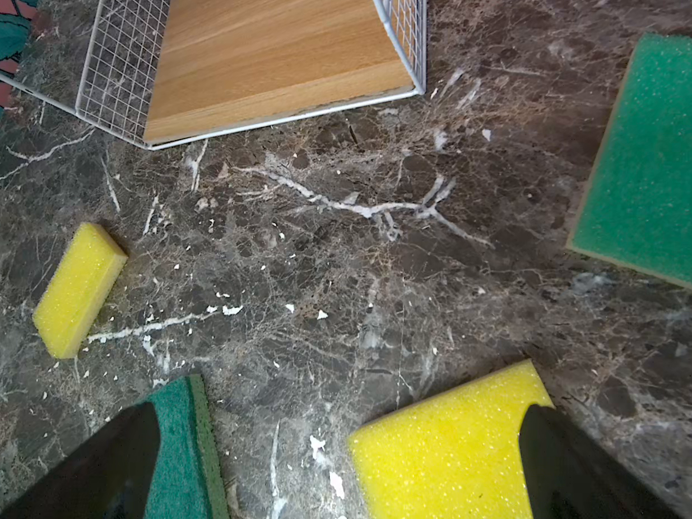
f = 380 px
Query: Were the green sponge at (x=682, y=185) swapped with the yellow sponge at (x=91, y=263), would the green sponge at (x=682, y=185) move toward the left side of the frame?
Result: Yes.
Query: With a barrier placed midway between the green sponge at (x=682, y=185) and the yellow sponge at (x=91, y=263), which side of it in the image, right or left, would the arm reach to grab the green sponge at (x=682, y=185)?
Result: Right.
